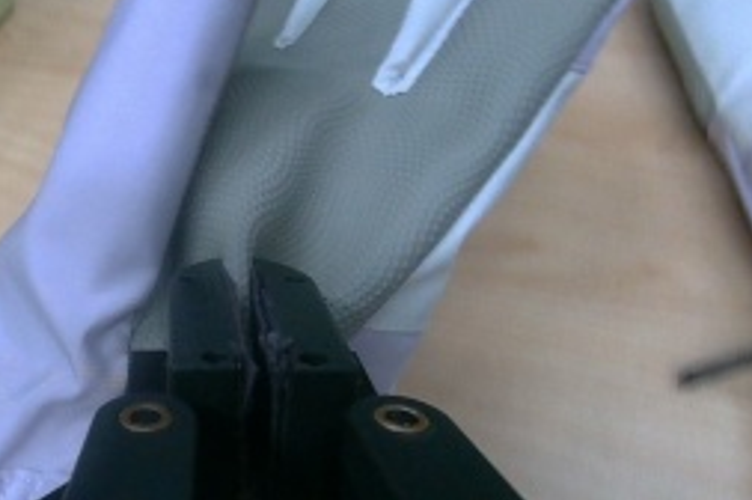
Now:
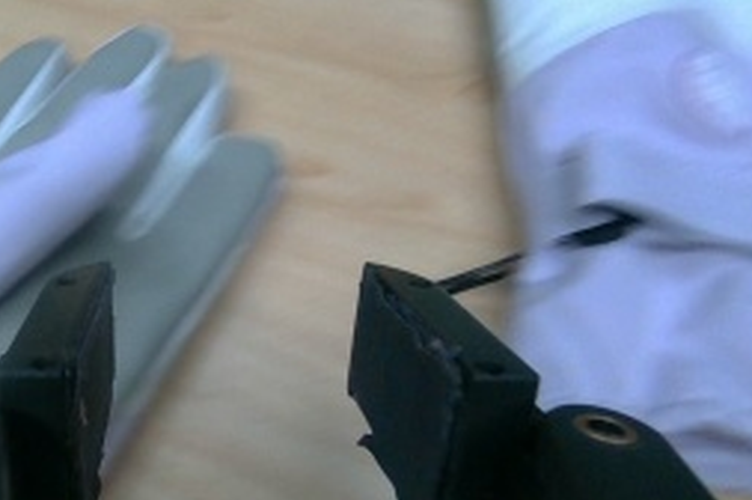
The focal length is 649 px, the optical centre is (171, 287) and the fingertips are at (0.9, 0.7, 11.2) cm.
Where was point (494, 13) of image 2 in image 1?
[697, 59]
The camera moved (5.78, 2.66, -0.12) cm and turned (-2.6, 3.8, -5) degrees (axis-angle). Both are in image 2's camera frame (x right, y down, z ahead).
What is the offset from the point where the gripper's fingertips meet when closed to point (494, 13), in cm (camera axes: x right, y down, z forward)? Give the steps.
Match in image 1: (697, 59)
Lens distortion: small
Without the rotation = (697, 59) rotated by (2.6, -3.8, 5) degrees = (654, 81)
Disparity in x = 654 - 494 = 160 px
Pixels from centre = 654 - 171 = 483 px
Depth = (focal length × move right - pixels from centre × move ahead) / disparity = (649 × 5.78 - 483 × (-0.12)) / 160 = (3751.22 - (-57.96)) / 160 = 3809.18 / 160 = 23.8 cm
Right of the camera ≈ 12.0 cm
Down from the camera ≈ -10.2 cm
From the fingertips = (right, down, depth) - fingertips = (12.0, -10.2, 23.8) - (0.9, 0.7, 11.2) = (11.1, -10.9, 12.6) cm
Between the fingers? no
